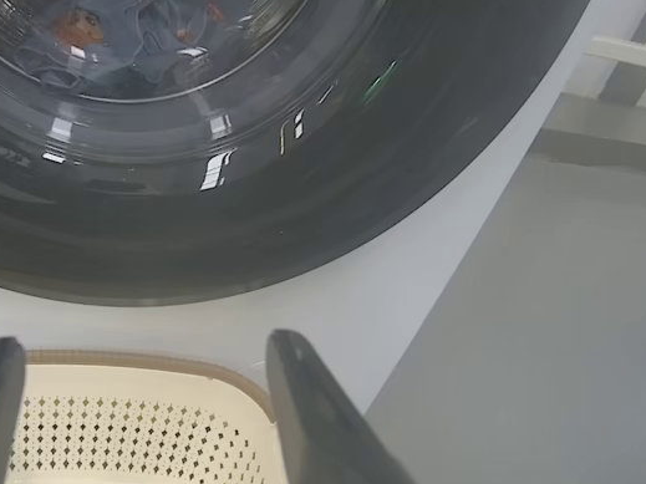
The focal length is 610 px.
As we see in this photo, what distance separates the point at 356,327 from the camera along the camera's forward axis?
1.744 feet

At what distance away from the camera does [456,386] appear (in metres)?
0.748

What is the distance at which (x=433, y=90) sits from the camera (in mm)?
356

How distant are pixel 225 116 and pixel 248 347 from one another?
20.7 cm

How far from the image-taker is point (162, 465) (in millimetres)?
529

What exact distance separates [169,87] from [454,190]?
0.690 ft

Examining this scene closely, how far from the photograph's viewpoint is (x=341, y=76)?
0.370 m

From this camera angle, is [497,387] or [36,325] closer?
[36,325]

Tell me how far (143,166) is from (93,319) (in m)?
0.143

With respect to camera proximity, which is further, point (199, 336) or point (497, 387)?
point (497, 387)

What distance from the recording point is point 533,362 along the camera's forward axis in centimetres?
82.1

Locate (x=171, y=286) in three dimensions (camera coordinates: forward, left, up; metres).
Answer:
(0.386, 0.096, -0.029)

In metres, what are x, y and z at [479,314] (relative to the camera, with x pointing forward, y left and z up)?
(0.867, -0.194, -0.093)

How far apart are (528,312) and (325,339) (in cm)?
45.7

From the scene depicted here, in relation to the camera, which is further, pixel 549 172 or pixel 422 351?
pixel 549 172

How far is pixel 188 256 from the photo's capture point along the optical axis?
1.232ft

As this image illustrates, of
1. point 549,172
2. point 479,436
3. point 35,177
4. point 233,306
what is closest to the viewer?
point 35,177

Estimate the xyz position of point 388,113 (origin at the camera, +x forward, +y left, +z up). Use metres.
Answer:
(0.362, -0.035, 0.071)

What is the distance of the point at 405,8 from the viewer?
0.340 metres

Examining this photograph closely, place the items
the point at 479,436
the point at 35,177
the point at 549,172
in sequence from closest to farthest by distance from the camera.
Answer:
1. the point at 35,177
2. the point at 479,436
3. the point at 549,172

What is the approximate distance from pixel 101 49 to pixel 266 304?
229 millimetres

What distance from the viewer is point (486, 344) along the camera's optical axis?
82.4 cm

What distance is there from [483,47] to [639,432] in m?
0.599
